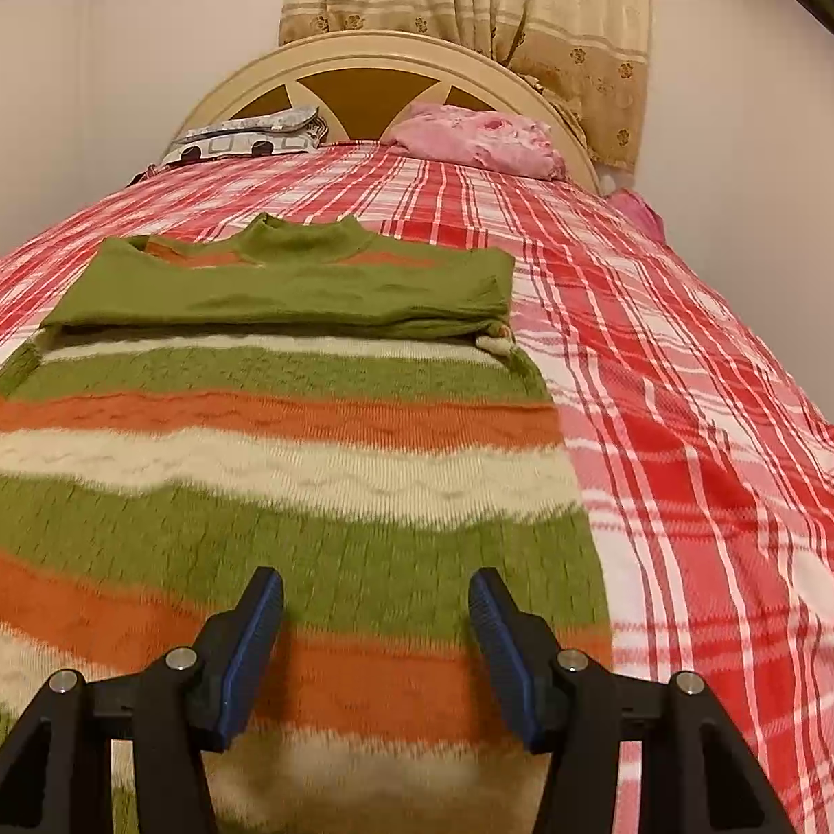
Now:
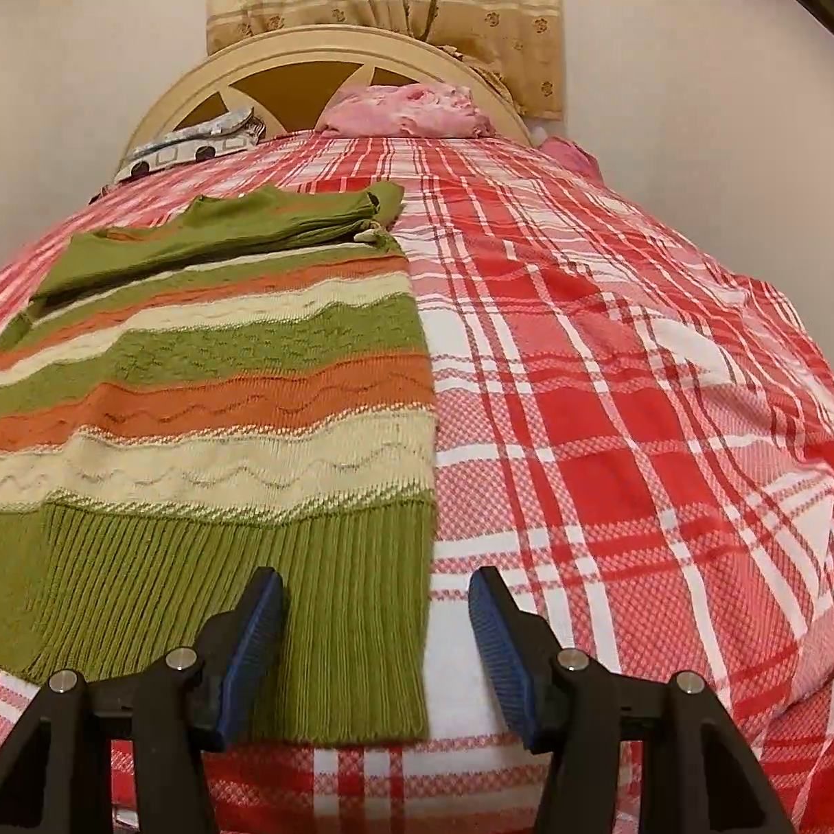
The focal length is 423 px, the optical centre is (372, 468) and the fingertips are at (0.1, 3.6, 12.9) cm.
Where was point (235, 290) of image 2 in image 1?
[335, 425]
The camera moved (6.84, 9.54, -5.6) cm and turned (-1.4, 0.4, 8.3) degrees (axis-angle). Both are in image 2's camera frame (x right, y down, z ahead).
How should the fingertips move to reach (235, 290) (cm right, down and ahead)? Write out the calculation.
Match in image 1: (335, 425)
Lens distortion: too large to triangulate
Estimated depth ~ 25.2 cm
Right of the camera ~ -9.1 cm
Down from the camera ~ -11.8 cm
Offset = (right, down, depth) - fingertips = (-9.1, -11.8, 25.2) - (0.1, 3.6, 12.9) = (-9.2, -15.4, 12.3) cm
Between the fingers? no
